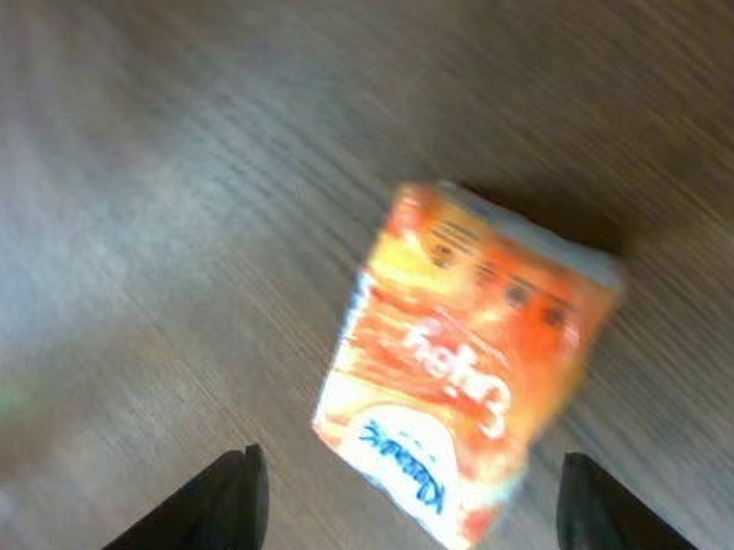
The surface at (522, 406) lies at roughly 0.114 m from the camera.
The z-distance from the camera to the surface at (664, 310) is 0.121 m.
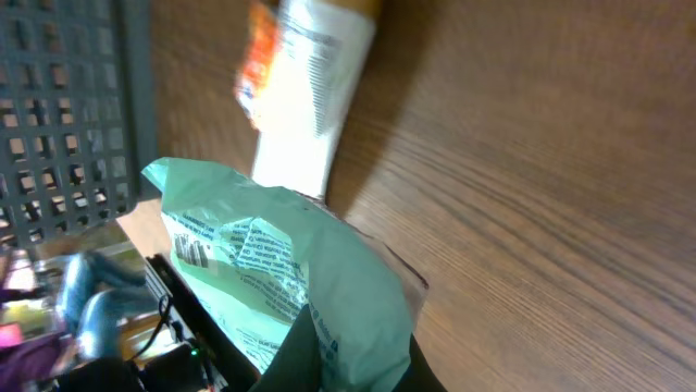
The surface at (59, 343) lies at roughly 1.563 m from the camera.
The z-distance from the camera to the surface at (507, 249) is 0.185 m.
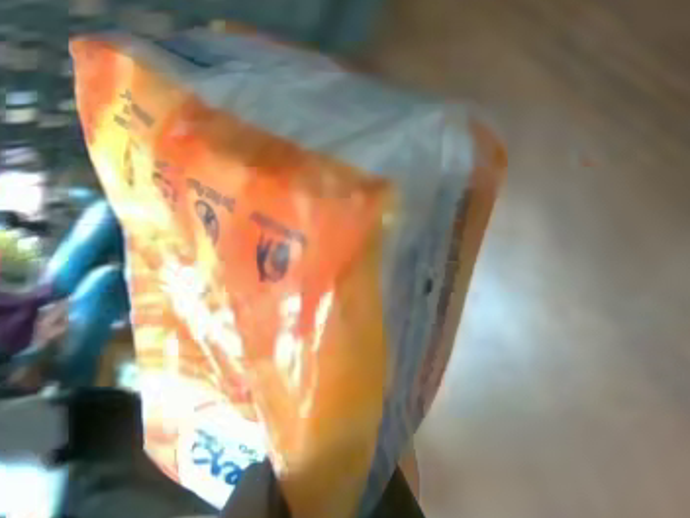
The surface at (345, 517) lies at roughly 0.075 m from the camera.
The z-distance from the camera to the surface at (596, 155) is 0.276 m.
